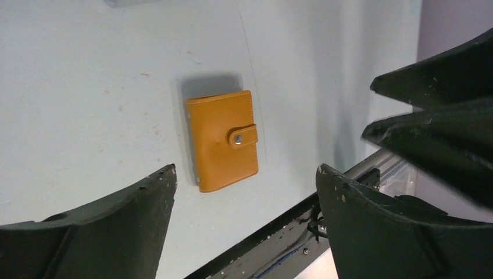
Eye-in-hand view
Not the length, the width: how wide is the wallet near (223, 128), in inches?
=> Close to 3.0 in.
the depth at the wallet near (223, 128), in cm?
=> It's 27.0 cm away.
